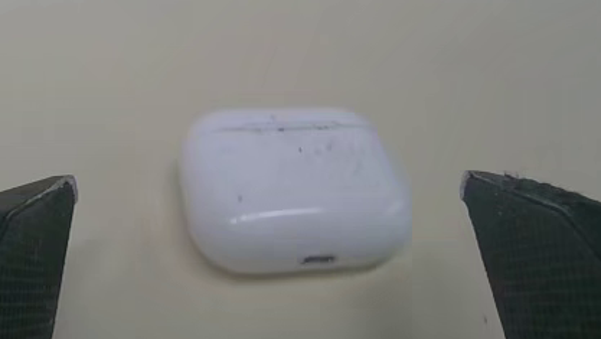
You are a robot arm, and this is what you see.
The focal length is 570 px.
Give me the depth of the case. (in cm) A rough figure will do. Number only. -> 13
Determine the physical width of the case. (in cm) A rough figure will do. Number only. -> 5
